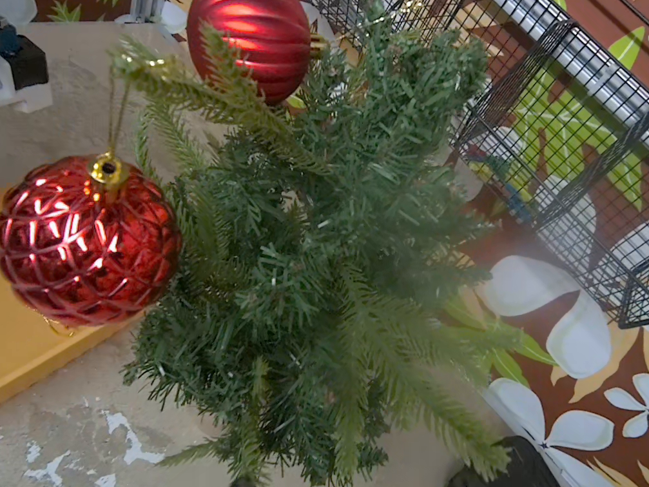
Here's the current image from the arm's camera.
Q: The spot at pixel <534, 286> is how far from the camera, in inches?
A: 22.4 in
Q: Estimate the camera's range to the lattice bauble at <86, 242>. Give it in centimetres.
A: 13.8 cm
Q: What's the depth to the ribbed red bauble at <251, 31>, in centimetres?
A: 19.0 cm
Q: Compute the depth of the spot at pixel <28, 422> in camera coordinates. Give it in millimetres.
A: 388 mm
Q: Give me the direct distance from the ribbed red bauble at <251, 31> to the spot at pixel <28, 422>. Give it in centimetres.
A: 37.5 cm
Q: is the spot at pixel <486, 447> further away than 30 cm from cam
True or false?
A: false
